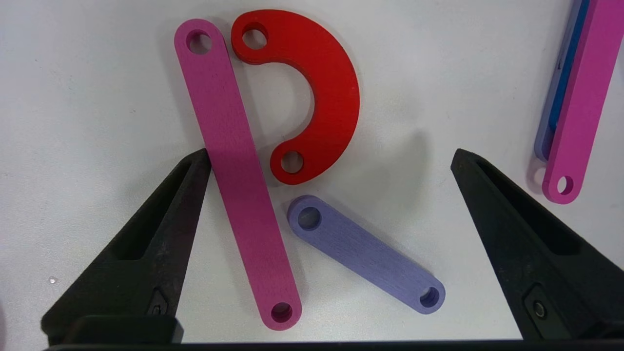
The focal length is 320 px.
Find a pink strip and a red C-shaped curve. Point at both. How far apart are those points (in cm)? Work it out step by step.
Pink strip: pixel (206, 68), depth ≈ 11.6 cm
Red C-shaped curve: pixel (302, 47), depth ≈ 12.3 cm
Difference in the image plane ≈ 3.7 cm
Depth difference = 12.3 - 11.6 = 0.7 cm
Straight-line distance = √(difference in the image plane² + depth difference²) = √(3.7² + 0.7²) = 3.8 cm
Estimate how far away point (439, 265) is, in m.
0.153
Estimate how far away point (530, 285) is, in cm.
8.1
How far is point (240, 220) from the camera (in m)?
0.124
